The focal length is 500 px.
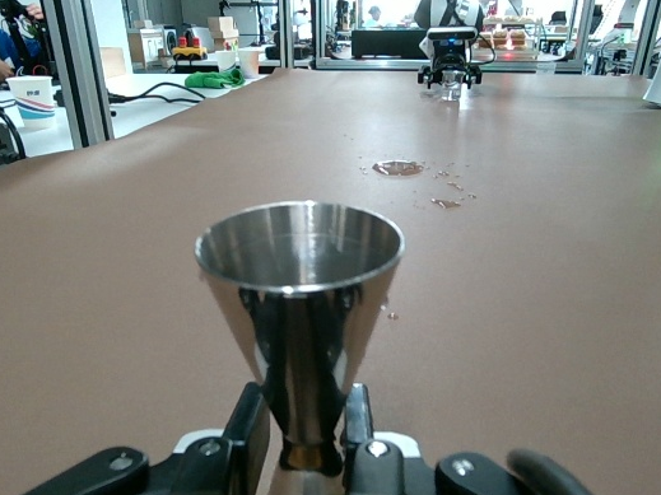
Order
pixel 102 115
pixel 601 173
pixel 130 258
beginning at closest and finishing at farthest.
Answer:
pixel 130 258, pixel 601 173, pixel 102 115

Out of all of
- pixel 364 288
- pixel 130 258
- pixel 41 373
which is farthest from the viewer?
pixel 130 258

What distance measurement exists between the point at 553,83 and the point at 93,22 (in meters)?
1.235

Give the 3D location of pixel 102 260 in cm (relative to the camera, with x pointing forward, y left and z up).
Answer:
(36.9, 17.0, -0.9)

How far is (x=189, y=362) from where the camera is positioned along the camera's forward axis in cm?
25.9

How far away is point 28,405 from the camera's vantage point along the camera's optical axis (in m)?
0.231

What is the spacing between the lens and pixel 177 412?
0.743 feet

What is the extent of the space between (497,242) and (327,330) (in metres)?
0.319

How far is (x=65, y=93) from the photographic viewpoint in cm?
62.0

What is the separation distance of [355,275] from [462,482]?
0.054 metres

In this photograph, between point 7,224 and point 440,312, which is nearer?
point 440,312

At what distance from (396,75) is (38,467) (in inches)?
60.51

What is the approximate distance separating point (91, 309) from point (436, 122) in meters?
0.687

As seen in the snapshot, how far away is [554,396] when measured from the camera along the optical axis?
0.234 metres

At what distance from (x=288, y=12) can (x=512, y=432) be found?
167.7cm

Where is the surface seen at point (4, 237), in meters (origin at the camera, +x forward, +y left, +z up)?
(0.407, 0.270, 0.008)

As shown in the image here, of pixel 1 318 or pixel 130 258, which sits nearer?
pixel 1 318

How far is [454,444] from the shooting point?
208mm

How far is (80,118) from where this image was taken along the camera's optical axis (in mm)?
635

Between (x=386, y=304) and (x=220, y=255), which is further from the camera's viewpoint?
(x=386, y=304)

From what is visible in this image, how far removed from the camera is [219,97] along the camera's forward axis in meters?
1.157

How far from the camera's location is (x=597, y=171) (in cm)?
58.4

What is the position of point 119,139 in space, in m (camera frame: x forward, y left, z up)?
(0.734, 0.315, 0.162)
